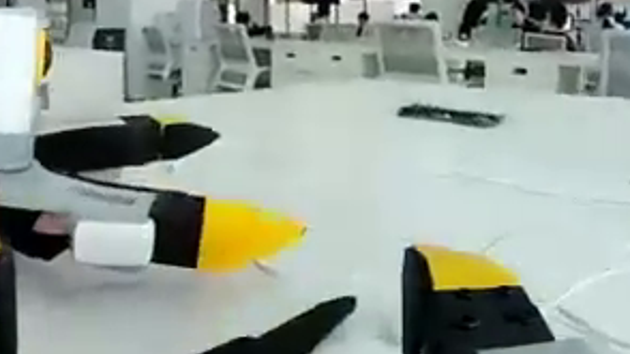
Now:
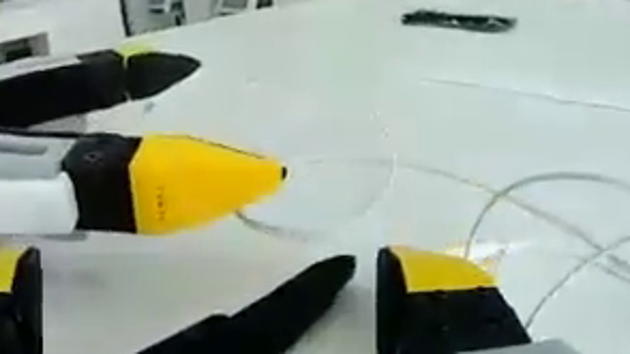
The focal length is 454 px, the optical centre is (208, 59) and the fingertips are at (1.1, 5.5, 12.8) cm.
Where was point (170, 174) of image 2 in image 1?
[224, 227]
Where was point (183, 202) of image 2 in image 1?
[229, 248]
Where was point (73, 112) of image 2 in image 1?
[111, 166]
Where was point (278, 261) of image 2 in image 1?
[290, 298]
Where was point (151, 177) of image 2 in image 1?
[212, 228]
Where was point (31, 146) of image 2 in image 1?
[118, 196]
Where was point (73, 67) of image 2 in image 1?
[116, 127]
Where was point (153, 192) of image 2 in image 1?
[210, 239]
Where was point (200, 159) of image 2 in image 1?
[247, 217]
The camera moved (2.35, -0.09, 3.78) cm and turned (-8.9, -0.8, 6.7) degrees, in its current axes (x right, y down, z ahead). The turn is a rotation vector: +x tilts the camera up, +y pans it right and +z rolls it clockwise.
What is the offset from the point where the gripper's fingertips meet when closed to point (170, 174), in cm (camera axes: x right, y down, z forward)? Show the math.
Same point in image 1: (224, 227)
Lens distortion: small
With the camera's turn undone = (224, 227) rotated by (8.9, 0.8, -6.7) degrees = (244, 148)
Parallax in x = 244 - 170 = 74 px
Pixels from centre = 244 - 208 = 36 px
Depth = (focal length × move right - pixels from centre × move ahead) / parallax = (454 × 2.35 - 36 × 3.78) / 74 = (1066.9 - 136.08) / 74 = 930.82 / 74 = 12.6 cm
Right of the camera = (x - centre x) × depth / focal length = (170 - 208) × 12.6 / 454 = -1.1 cm
Down from the camera = (y - centre y) × depth / focal length = (174 - 59) × 12.6 / 454 = 3.2 cm
Offset = (right, down, depth) - fingertips = (-1.1, 3.2, 12.6) - (1.1, 5.5, 12.8) = (-2.2, -2.3, -0.2) cm
Would the fingertips close on that exact spot? no
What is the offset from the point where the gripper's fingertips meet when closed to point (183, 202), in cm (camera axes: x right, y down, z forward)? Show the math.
Same point in image 1: (229, 248)
Lens distortion: small
With the camera's turn undone = (229, 248) rotated by (8.9, 0.8, -6.7) degrees = (251, 166)
Parallax in x = 251 - 183 = 68 px
Pixels from centre = 251 - 208 = 43 px
Depth = (focal length × move right - pixels from centre × move ahead) / parallax = (454 × 2.35 - 43 × 3.78) / 68 = (1066.9 - 162.54) / 68 = 904.36 / 68 = 13.3 cm
Right of the camera = (x - centre x) × depth / focal length = (183 - 208) × 13.3 / 454 = -0.7 cm
Down from the camera = (y - centre y) × depth / focal length = (202 - 59) × 13.3 / 454 = 4.2 cm
Offset = (right, down, depth) - fingertips = (-0.7, 4.2, 13.3) - (1.1, 5.5, 12.8) = (-1.8, -1.3, 0.5) cm
Would the fingertips close on that exact spot? maybe
